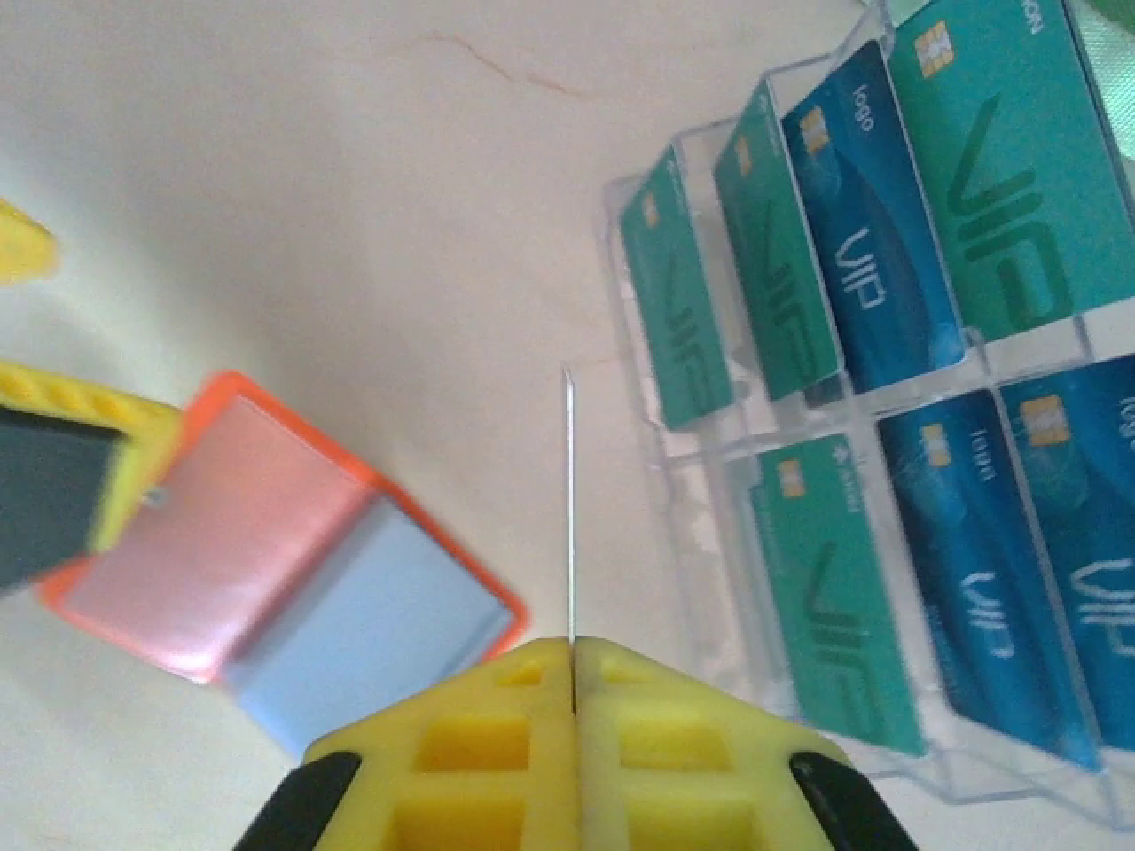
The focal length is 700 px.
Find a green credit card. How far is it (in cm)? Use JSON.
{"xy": [845, 656], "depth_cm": 19.4}
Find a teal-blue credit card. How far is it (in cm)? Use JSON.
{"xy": [1073, 417], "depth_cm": 15.5}
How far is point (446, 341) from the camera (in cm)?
27.5
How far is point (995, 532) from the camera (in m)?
0.166
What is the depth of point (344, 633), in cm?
26.4
